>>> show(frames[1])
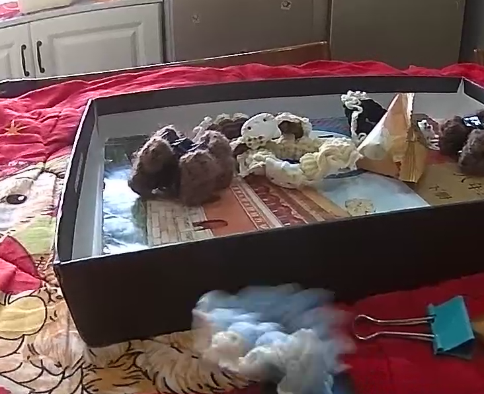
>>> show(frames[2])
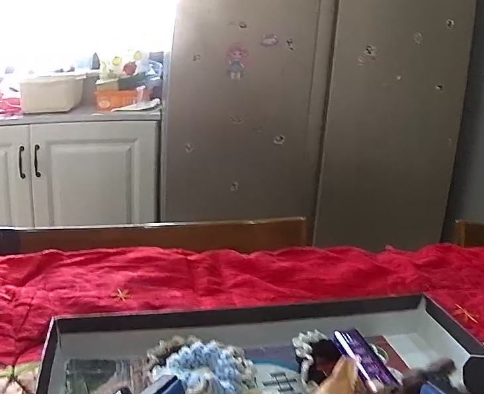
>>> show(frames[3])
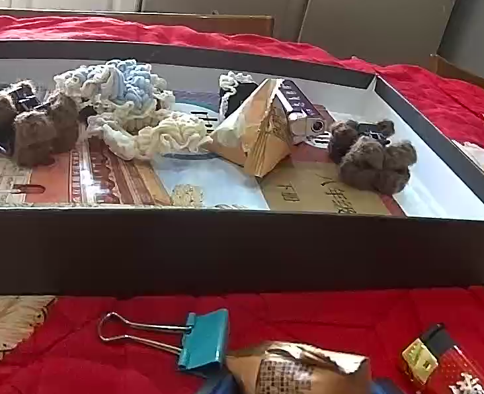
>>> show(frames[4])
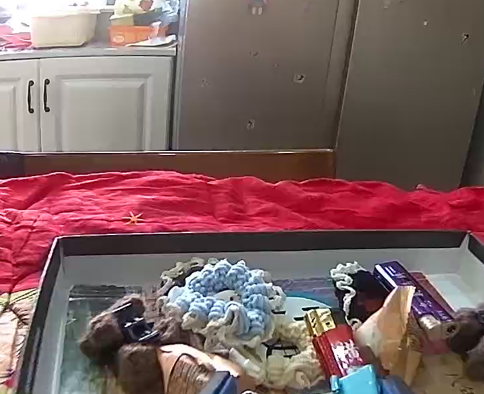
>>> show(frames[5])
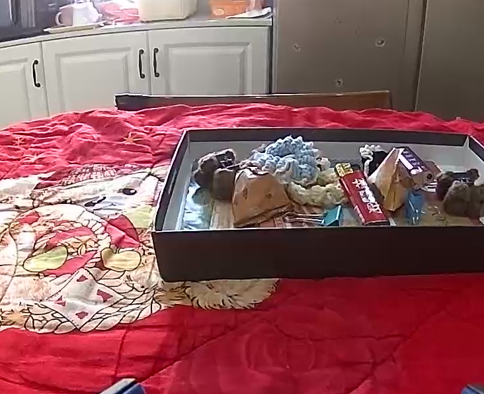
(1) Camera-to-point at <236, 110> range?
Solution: 70.1 centimetres
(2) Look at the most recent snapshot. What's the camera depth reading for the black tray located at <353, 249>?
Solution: 34.1 centimetres
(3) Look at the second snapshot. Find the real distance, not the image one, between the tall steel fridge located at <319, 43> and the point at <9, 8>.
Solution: 142.5 centimetres
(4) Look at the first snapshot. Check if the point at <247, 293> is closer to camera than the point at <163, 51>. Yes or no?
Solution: yes
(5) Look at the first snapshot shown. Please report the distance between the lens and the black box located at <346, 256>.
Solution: 19.6 centimetres
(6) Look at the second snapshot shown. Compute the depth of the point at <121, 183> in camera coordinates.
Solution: 171.7 centimetres
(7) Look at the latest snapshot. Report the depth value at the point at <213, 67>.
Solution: 186.1 centimetres
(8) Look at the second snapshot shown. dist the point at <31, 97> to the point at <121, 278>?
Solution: 142.5 centimetres
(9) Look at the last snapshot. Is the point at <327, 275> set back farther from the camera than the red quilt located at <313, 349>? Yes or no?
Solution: yes
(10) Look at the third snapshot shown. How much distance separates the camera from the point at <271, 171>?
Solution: 29.2 centimetres
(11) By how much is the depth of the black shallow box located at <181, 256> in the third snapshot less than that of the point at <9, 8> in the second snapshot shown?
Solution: 170.7 centimetres
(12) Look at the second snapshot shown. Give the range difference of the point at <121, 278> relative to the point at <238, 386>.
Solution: 19.3 centimetres
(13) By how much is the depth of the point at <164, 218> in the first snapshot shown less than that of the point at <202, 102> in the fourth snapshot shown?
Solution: 106.4 centimetres
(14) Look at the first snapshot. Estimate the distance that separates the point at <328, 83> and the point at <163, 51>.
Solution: 138.7 centimetres
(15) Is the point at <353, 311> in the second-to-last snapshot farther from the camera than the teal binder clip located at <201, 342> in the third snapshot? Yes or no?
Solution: yes
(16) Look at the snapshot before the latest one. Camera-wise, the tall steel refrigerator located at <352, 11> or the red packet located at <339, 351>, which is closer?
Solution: the red packet
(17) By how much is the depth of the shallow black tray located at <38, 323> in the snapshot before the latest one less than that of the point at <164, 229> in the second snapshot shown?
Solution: 41.9 centimetres
